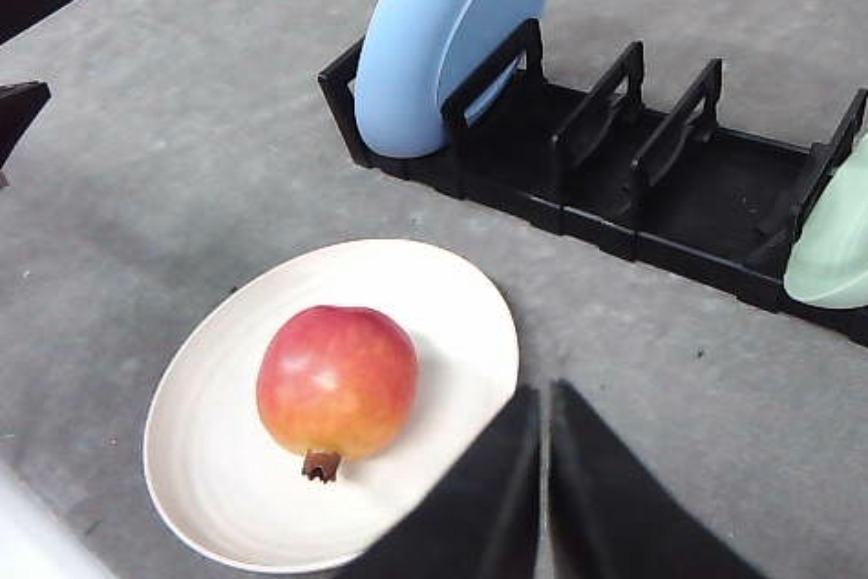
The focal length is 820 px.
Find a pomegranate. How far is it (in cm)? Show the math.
Position in the image: (338, 386)
Edges: (272, 439), (401, 328)
Apparent size = sqrt((401 - 272)^2 + (439 - 328)^2) = 170 px
Real size ≈ 8.0 cm
Distance = focal length * real size / apparent size = 820 * 8.0 / 170 = 38.6 cm
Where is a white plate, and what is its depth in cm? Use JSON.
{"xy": [435, 307], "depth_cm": 48.6}
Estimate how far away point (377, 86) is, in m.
0.461
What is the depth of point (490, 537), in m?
0.080
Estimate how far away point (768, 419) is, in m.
0.413
